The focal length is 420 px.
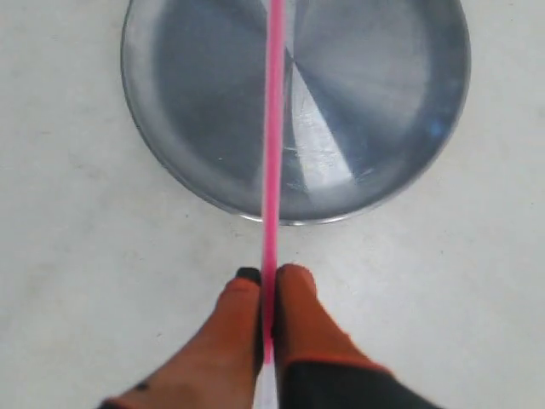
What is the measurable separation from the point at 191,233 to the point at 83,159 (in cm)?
10.1

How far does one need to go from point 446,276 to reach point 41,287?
0.986 ft

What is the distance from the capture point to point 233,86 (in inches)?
12.74

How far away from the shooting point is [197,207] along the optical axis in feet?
1.05

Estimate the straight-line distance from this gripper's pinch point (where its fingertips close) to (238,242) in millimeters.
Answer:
197

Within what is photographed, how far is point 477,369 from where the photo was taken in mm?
300

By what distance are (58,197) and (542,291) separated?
365mm

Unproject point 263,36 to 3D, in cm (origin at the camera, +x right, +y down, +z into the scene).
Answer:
(-0.6, -11.7, 32.7)

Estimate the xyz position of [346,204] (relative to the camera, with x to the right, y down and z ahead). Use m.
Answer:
(0.054, 0.013, 0.305)

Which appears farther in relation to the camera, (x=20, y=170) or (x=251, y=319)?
(x=20, y=170)

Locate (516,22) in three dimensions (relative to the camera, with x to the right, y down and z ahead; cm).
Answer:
(18.9, -12.6, 32.6)

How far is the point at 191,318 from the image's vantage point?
31.1 centimetres

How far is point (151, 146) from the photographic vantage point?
0.32 metres

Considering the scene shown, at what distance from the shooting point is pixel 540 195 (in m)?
0.31

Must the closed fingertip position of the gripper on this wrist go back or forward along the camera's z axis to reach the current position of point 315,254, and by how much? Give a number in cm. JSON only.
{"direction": "forward", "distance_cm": 19.3}

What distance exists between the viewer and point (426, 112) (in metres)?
0.31

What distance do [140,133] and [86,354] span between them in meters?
0.17

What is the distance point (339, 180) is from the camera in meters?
0.31

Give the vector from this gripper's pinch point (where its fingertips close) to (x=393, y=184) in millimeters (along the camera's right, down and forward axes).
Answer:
(90, -33, 186)

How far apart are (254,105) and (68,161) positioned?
5.90 inches

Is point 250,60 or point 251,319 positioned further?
point 250,60

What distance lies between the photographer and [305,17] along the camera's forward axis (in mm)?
328

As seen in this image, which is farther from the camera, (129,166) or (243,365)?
(129,166)

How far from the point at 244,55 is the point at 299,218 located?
13.3 centimetres

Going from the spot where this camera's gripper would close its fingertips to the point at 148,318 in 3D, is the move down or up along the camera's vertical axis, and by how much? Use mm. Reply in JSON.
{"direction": "down", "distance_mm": 66}
